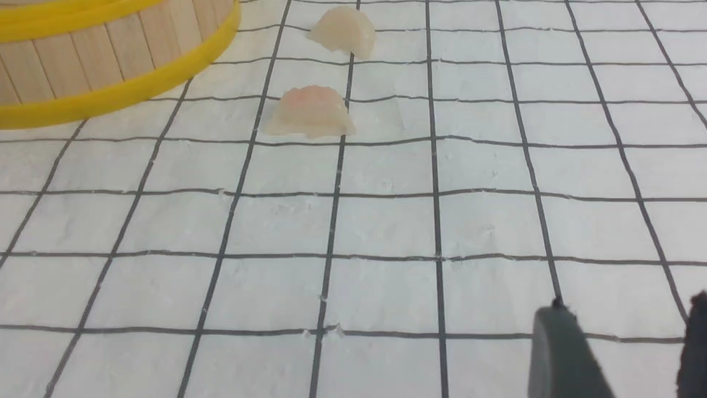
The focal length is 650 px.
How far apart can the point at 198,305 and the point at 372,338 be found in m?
0.075

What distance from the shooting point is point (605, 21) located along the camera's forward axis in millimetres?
435

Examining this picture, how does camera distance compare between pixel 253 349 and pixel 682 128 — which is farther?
pixel 682 128

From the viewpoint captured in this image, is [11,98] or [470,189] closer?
[470,189]

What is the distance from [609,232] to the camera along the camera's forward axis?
0.295m

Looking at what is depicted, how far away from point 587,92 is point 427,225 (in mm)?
144

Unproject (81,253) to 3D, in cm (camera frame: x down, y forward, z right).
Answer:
(2.5, 30.3, -12.5)

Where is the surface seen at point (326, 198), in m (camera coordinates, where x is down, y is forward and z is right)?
(0.000, 0.321, -0.013)

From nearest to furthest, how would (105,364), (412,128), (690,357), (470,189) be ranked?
(690,357), (105,364), (470,189), (412,128)

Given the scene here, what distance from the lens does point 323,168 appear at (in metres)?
0.338

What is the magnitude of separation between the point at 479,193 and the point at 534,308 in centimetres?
7.1

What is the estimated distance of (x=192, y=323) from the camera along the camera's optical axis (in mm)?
270

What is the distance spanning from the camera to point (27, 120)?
0.377m

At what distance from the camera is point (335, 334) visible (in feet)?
0.859

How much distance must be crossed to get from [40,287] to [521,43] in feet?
1.017

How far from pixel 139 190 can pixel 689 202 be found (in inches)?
10.51

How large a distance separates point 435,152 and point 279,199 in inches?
3.34

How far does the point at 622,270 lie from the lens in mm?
278

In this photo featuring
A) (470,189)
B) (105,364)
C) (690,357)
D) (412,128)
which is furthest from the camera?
(412,128)

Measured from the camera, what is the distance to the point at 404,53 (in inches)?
16.46

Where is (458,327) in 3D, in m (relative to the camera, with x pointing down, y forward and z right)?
(0.051, 0.261, 0.042)

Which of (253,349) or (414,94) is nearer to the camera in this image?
(253,349)

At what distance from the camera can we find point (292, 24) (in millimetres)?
452
